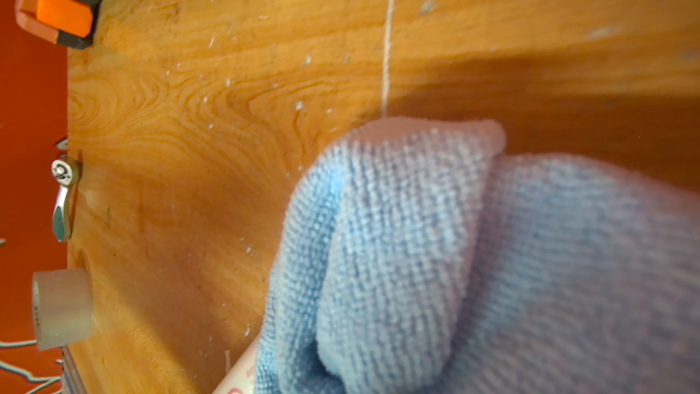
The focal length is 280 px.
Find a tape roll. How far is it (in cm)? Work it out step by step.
Position in the image: (60, 289)
Opposite edges: (59, 270), (65, 344)
Apparent size = √((65 − 59)² + (344 − 270)²) = 74 px
Physical size ≈ 9.1 cm
Distance = focal length × physical size ÷ apparent size = 280 × 9.1 ÷ 74 = 34.4 cm
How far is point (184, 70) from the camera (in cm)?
19.7
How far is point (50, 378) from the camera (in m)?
0.515
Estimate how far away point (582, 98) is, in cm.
7.1
